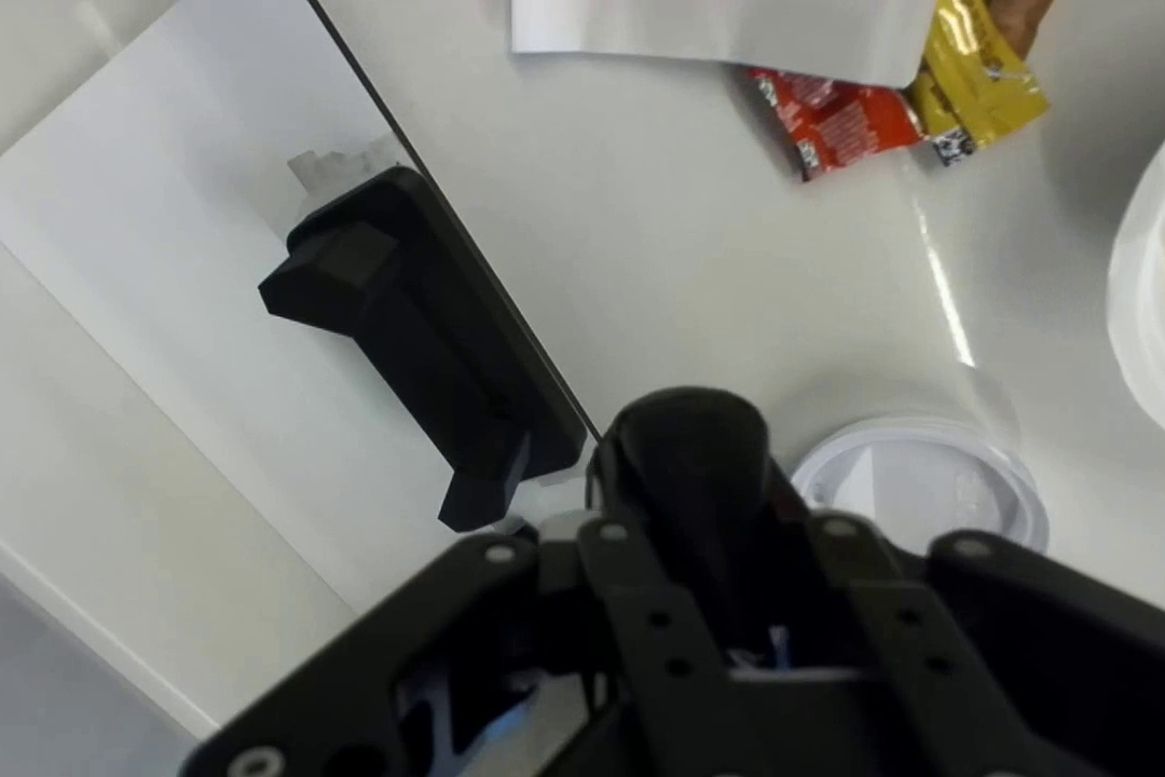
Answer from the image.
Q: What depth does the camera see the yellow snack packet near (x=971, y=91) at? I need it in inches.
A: 8.6 inches
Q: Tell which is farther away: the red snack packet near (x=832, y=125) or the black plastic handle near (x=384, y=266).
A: The black plastic handle
